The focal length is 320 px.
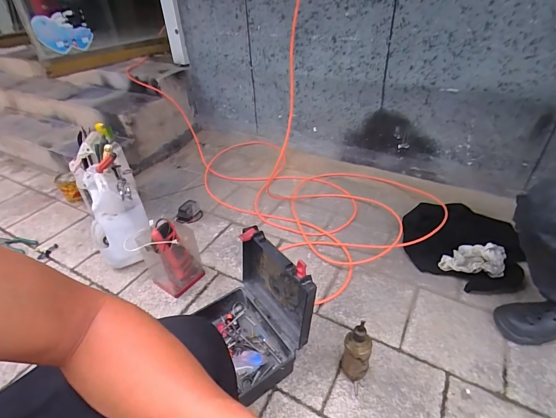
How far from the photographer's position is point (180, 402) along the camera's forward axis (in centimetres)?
29.2

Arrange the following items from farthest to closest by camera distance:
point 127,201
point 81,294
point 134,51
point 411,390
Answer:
point 134,51 > point 127,201 > point 411,390 > point 81,294

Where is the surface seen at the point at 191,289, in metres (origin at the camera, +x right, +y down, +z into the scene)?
(-0.295, 0.276, 1.090)

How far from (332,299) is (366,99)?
2.990ft

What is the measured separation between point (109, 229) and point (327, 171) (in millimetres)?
1040

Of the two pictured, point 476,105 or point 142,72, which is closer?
point 476,105

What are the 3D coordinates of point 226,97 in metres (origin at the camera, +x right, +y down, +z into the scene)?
(-0.285, -0.618, 1.766)

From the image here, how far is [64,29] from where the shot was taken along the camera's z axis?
1.44 m

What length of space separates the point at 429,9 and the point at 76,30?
1529 millimetres

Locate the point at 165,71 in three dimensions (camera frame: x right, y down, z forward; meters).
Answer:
(-0.601, -0.734, 1.702)

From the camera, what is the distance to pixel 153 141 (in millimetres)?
1746

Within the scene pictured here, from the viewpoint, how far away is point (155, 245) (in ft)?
3.17

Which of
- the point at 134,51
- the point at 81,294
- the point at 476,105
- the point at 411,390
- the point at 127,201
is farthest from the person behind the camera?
the point at 134,51

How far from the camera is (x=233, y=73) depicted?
165.2 cm

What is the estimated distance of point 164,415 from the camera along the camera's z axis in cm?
28.7

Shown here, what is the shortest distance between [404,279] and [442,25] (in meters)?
0.91

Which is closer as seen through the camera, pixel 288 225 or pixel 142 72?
pixel 288 225

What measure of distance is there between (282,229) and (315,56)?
31.77 inches

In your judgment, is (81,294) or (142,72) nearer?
(81,294)

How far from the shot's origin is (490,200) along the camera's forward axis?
1303 millimetres

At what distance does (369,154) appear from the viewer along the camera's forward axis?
1593mm

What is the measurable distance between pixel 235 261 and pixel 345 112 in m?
0.88

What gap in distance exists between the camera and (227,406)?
0.29 m
